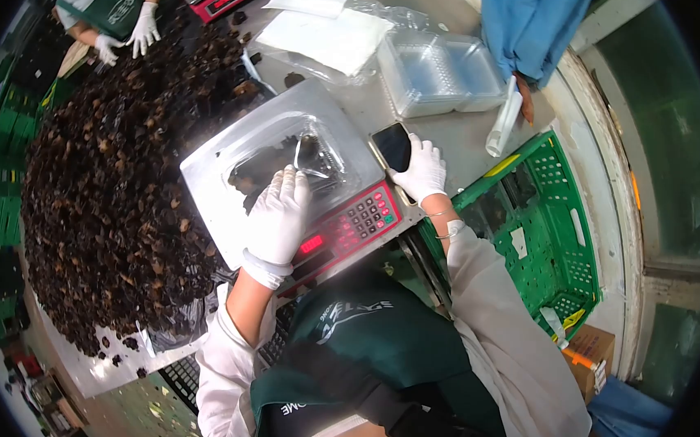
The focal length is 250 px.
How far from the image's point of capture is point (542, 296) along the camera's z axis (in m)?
0.676

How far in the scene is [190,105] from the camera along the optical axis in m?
0.416

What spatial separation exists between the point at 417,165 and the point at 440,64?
24.1cm

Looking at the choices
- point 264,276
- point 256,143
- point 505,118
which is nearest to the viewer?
point 264,276

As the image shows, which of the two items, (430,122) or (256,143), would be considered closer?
(256,143)

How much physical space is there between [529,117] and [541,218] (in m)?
0.355

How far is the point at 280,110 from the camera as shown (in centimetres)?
37.8

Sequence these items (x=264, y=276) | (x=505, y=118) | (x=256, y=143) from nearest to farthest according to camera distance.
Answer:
1. (x=264, y=276)
2. (x=256, y=143)
3. (x=505, y=118)

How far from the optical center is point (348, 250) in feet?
1.496

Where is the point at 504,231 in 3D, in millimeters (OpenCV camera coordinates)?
(476, 40, 671)

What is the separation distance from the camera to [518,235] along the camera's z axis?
665mm

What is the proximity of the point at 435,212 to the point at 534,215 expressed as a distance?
53.2cm

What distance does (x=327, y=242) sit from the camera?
433mm

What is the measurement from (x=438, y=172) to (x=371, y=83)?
0.250 m

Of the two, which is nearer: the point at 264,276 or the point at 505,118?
the point at 264,276

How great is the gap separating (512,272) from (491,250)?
456 mm

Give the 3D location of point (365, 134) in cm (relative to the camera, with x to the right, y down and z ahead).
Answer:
(3.2, -17.1, 49.3)

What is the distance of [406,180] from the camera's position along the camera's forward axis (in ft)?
1.427

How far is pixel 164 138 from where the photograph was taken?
397 mm

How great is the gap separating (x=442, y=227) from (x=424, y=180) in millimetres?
89

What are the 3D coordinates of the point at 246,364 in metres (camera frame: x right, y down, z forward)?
(-0.139, 0.200, 0.279)

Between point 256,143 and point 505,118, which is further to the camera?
point 505,118

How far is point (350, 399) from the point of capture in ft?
0.572
